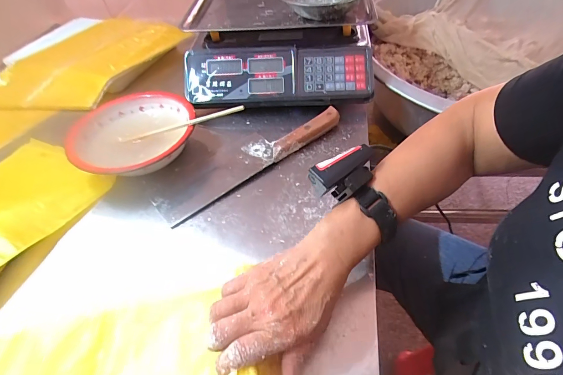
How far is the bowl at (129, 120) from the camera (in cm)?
48.8
